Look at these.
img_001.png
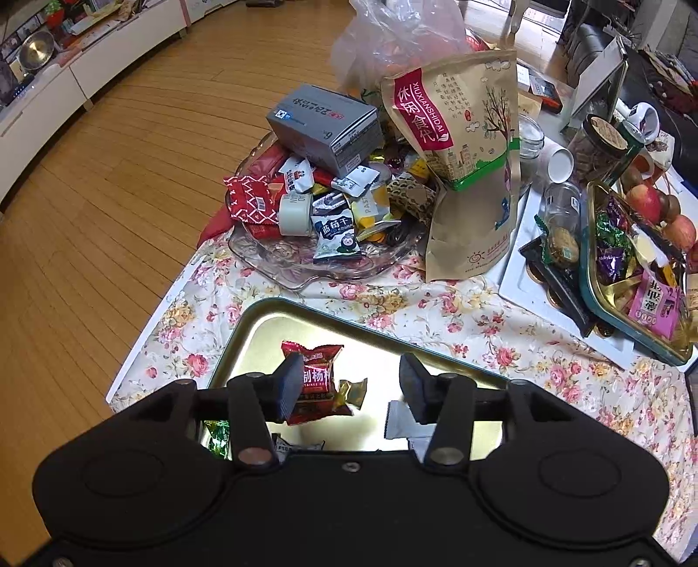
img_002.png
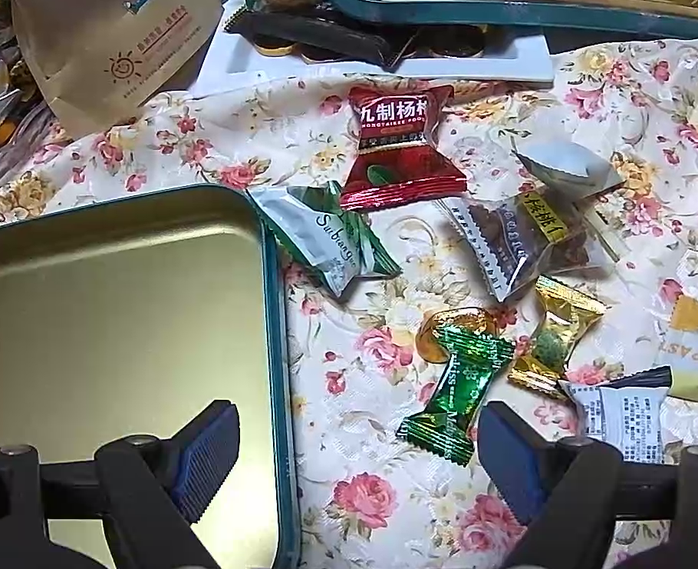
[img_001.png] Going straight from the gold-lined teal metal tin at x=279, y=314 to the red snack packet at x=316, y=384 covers 9.0 centimetres.
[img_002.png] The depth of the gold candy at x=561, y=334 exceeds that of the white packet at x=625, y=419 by 3.2 centimetres.
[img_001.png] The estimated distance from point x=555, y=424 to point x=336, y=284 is 27.6 centimetres.
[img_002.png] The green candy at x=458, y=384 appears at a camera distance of 23.7 centimetres.
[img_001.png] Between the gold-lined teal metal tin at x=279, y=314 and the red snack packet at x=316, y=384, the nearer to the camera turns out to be the red snack packet.
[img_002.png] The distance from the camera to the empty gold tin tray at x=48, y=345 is 27.9 centimetres.
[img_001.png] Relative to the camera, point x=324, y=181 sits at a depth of 36.2 centimetres.
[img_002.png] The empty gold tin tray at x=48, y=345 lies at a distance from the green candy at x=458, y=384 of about 21.3 centimetres.
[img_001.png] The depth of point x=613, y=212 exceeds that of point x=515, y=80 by 6.0 centimetres.
